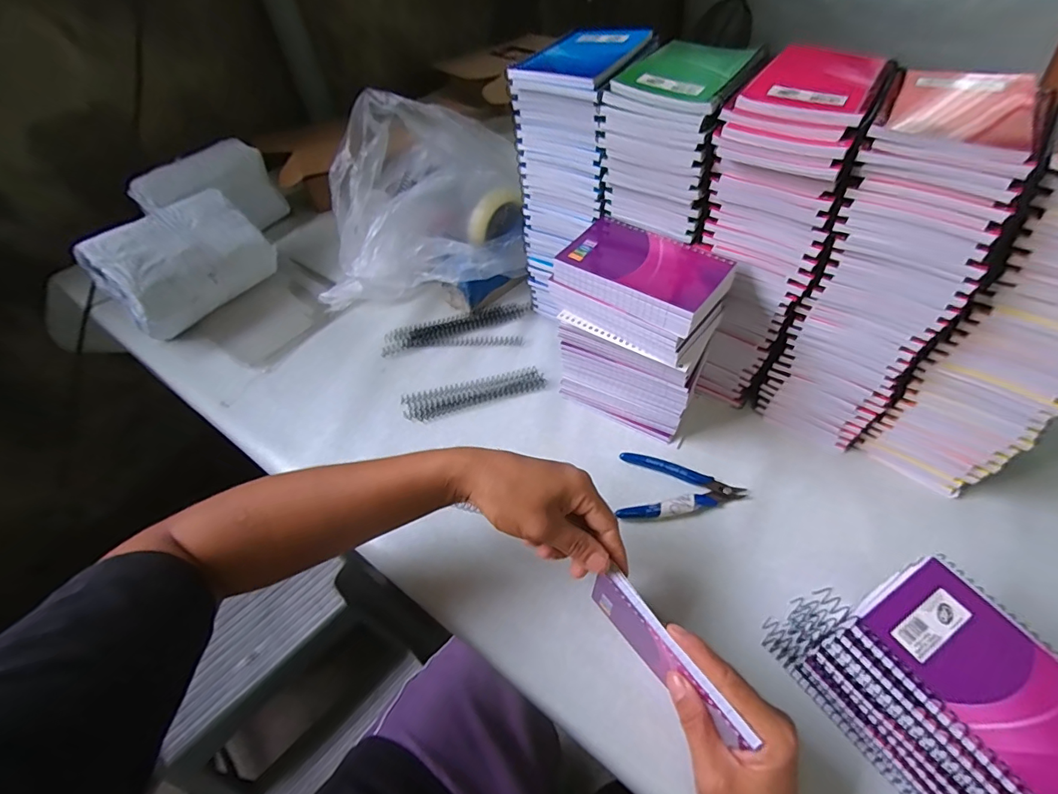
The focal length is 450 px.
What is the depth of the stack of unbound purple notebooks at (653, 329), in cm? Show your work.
Edge pixels: (658, 235), (593, 408)
Real size ≈ 18.5 cm
Size in the image = √((658 - 593)² + (408 - 235)²) = 185 px
Distance = focal length × real size / size in the image = 450 × 18.5 / 185 = 45.0 cm
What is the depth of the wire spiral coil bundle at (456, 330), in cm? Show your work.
Edge pixels: (382, 349), (521, 338)
Real size ≈ 18.0 cm
Size in the image = √((521 - 382)² + (349 - 338)²) = 139 px
Distance = focal length × real size / size in the image = 450 × 18.0 / 139 = 58.3 cm
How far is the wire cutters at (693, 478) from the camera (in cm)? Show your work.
Edge pixels: (616, 514), (747, 491)
Real size ≈ 12.9 cm
Size in the image = √((747 - 616)² + (514 - 491)²) = 133 px
Distance = focal length × real size / size in the image = 450 × 12.9 / 133 = 43.6 cm
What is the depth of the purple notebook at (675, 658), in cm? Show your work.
Edge pixels: (598, 575), (745, 750)
Real size ≈ 16.0 cm
Size in the image = √((745 - 598)² + (750 - 575)²) = 229 px
Distance = focal length × real size / size in the image = 450 × 16.0 / 229 = 31.4 cm
